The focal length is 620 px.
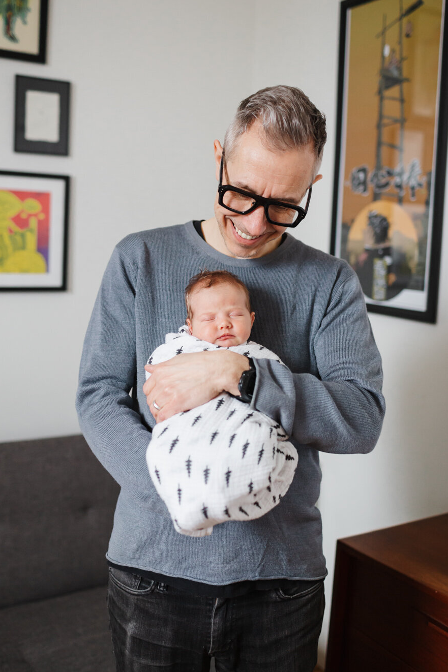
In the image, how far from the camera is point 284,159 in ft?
3.50

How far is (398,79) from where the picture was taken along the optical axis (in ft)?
6.53

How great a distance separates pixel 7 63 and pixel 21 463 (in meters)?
1.42

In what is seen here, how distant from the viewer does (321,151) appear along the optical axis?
113 cm

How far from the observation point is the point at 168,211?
8.39 ft

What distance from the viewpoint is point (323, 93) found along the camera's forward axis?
2339 millimetres

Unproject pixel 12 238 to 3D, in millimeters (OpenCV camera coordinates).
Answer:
(-772, -355, 2251)

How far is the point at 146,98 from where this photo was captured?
2.46 meters

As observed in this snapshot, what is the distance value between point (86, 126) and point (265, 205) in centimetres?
151

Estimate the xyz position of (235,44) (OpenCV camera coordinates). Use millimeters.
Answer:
(48, -1258, 2648)

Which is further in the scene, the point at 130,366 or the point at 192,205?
the point at 192,205

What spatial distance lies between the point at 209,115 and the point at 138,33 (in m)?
0.43

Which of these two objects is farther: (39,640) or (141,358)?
(39,640)

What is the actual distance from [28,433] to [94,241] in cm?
78

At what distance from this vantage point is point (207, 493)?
926 mm

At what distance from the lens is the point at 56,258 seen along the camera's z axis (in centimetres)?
234

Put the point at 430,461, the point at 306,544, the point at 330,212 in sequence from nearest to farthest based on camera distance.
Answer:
the point at 306,544 → the point at 430,461 → the point at 330,212

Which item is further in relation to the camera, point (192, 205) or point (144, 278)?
point (192, 205)

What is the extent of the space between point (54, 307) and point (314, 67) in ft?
4.48

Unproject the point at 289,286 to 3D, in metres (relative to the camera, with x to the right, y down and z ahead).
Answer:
(0.13, -0.10, 1.21)

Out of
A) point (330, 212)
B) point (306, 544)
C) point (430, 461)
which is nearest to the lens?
point (306, 544)

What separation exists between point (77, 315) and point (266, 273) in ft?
4.46

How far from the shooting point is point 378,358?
119cm
